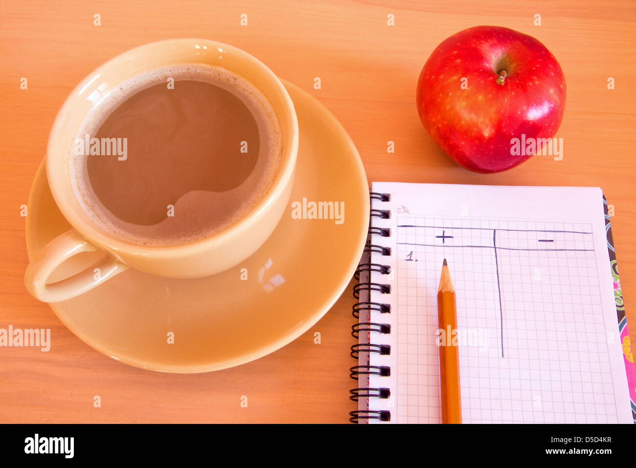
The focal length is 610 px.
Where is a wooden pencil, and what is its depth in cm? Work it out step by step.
Pixel: (449, 350)
Opposite edges: (444, 258), (451, 423)
Apparent span = √((451 - 444)² + (423 - 258)²) = 165 px
True span ≈ 7.1 cm
Distance from the camera = focal length · true span / apparent span = 610 · 7.1 / 165 = 26.2 cm
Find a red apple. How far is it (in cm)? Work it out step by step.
Pixel: (490, 96)
Opposite edges: (425, 128), (557, 63)
Apparent span = √((557 - 425)² + (128 - 63)²) = 147 px
True span ≈ 7.0 cm
Distance from the camera = focal length · true span / apparent span = 610 · 7.0 / 147 = 29.0 cm
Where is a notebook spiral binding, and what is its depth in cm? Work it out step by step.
Pixel: (370, 325)
Opposite edges: (366, 419), (375, 194)
Apparent span = √((375 - 366)² + (419 - 194)²) = 225 px
True span ≈ 10.4 cm
Distance from the camera = focal length · true span / apparent span = 610 · 10.4 / 225 = 28.2 cm
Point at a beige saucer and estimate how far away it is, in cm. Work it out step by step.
Pixel: (224, 295)
Opposite edges: (82, 339), (367, 206)
Apparent span = √((367 - 82)² + (339 - 206)²) = 315 px
True span ≈ 13.9 cm
Distance from the camera = focal length · true span / apparent span = 610 · 13.9 / 315 = 26.9 cm
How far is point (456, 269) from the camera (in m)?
0.289
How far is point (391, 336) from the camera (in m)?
0.278
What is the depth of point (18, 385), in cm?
27.6
